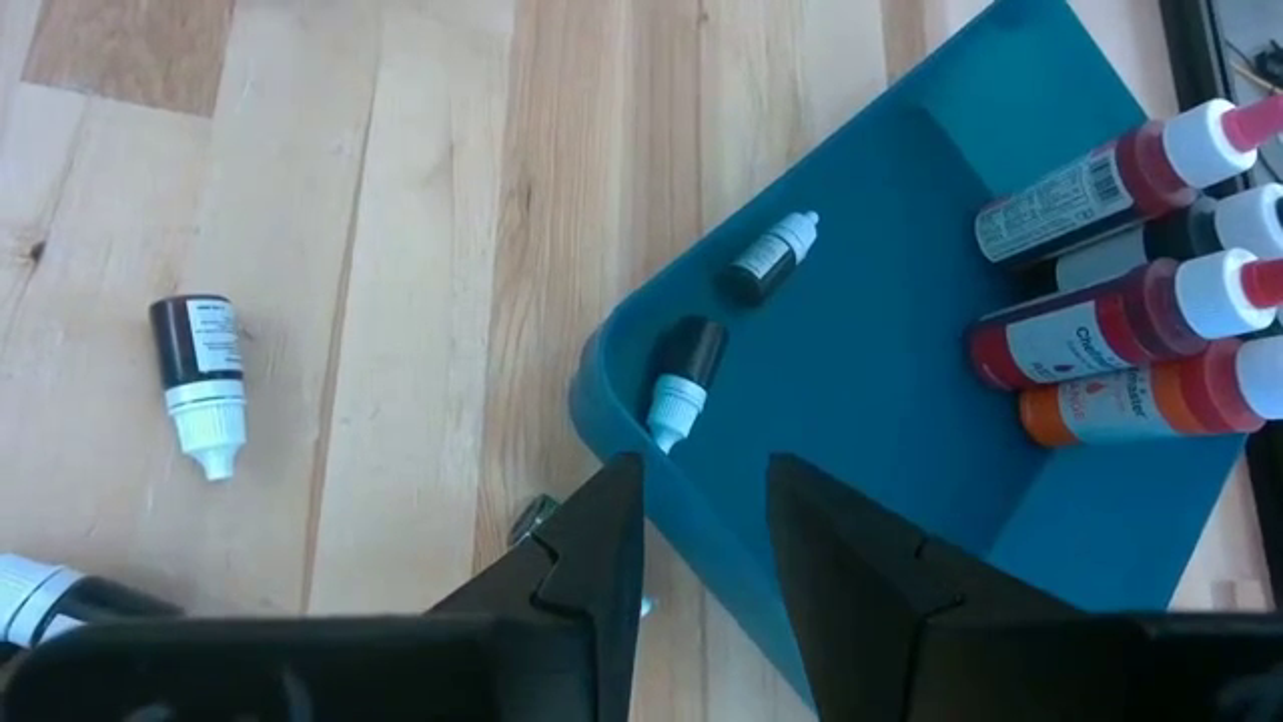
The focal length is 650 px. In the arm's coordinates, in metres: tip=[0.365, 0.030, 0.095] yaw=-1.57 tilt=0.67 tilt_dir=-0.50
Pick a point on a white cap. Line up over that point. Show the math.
White cap: pixel (1217, 311)
Spot straight below the gripper: (552, 491)
Error right in the image ≈ 0.190 m
Error up in the image ≈ 0.057 m
Image right, in the arm's axes = (cos(yaw), sin(yaw)) = (cos(-1.57), sin(-1.57)) = (0.001, -1.000)
Image up, in the arm's axes = (-sin(yaw), cos(yaw)) = (1.000, 0.001)
Move = error right × image right + error up × image up = 0.190 × (0.001, -1.000) + 0.057 × (1.000, 0.001) = (0.057, -0.190) m
Goal = tip + move = (0.365, 0.030) + (0.057, -0.190) = (0.422, -0.160) m
Distance to move = √(0.057² + (-0.190)²) = 0.198 m
Lined up before the move (within 0.02 m)? 0.198 ≥ 0.02, so no
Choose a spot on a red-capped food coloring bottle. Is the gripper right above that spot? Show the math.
Red-capped food coloring bottle: pixel (1205, 394)
Spot straight below the gripper: (552, 491)
Error right in the image ≈ 0.208 m
Error up in the image ≈ 0.034 m
Image right, in the arm's axes = (cos(yaw), sin(yaw)) = (cos(-1.57), sin(-1.57)) = (0.001, -1.000)
Image up, in the arm's axes = (-sin(yaw), cos(yaw)) = (1.000, 0.001)
Move = error right × image right + error up × image up = 0.208 × (0.001, -1.000) + 0.034 × (1.000, 0.001) = (0.034, -0.208) m
Goal = tip + move = (0.365, 0.030) + (0.034, -0.208) = (0.399, -0.178) m
Distance to move = √(0.034² + (-0.208)²) = 0.211 m
Lined up (within 0.02 m)? 0.211 ≥ 0.02, so no
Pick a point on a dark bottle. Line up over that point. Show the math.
Dark bottle: pixel (758, 269)
Spot straight below the gripper: (552, 491)
Error right in the image ≈ 0.065 m
Error up in the image ≈ 0.078 m
Image right, in the arm's axes = (cos(yaw), sin(yaw)) = (cos(-1.57), sin(-1.57)) = (0.001, -1.000)
Image up, in the arm's axes = (-sin(yaw), cos(yaw)) = (1.000, 0.001)
Move = error right × image right + error up × image up = 0.065 × (0.001, -1.000) + 0.078 × (1.000, 0.001) = (0.078, -0.065) m
Goal = tip + move = (0.365, 0.030) + (0.078, -0.065) = (0.443, -0.035) m
Distance to move = √(0.078² + (-0.065)²) = 0.102 m
Lined up before the move (within 0.02 m)? 0.102 ≥ 0.02, so no
